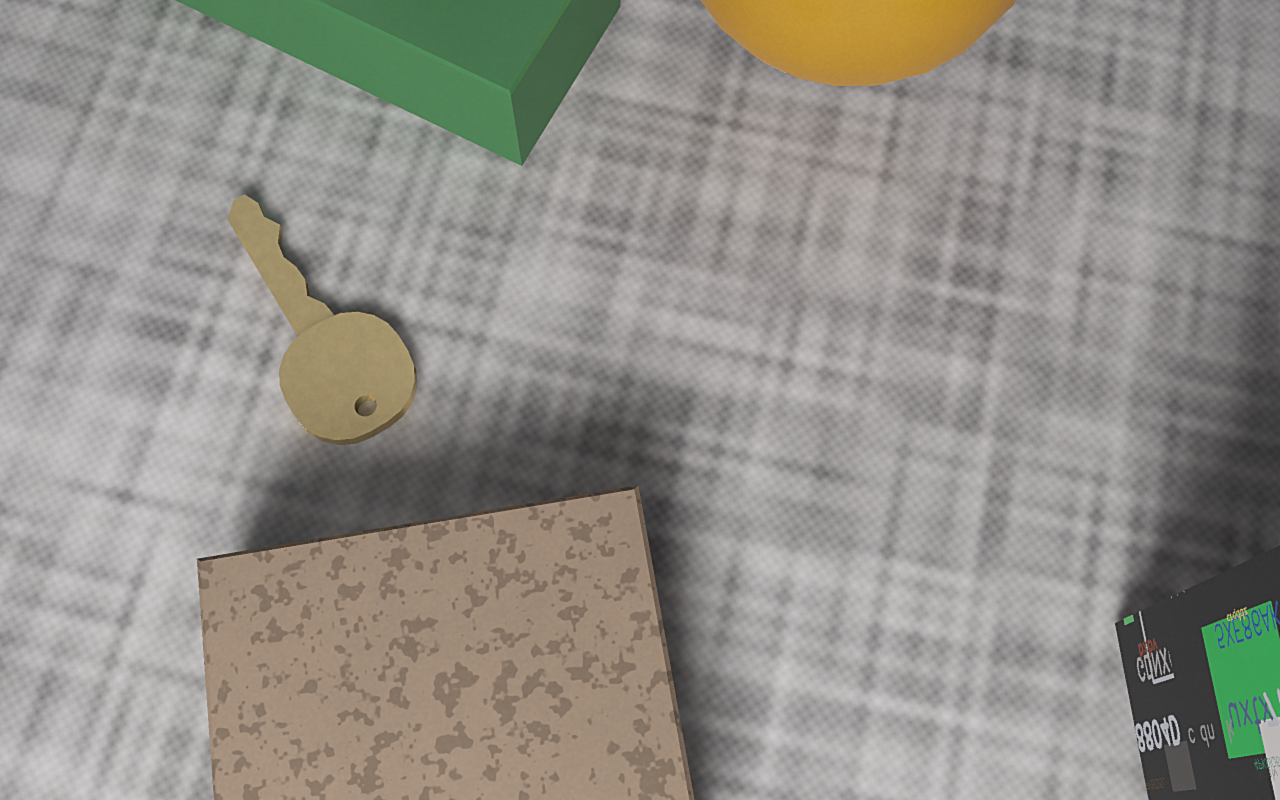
What depth does the camera see the key seen at (x=328, y=347) at? The key seen at (x=328, y=347) sits about 0.246 metres away.
Calculate the distance from the key seen at (x=328, y=347) to pixel (x=1202, y=736). 0.159 metres
Estimate the distance from the camera to pixel (x=1277, y=404). Close to 0.247 metres.
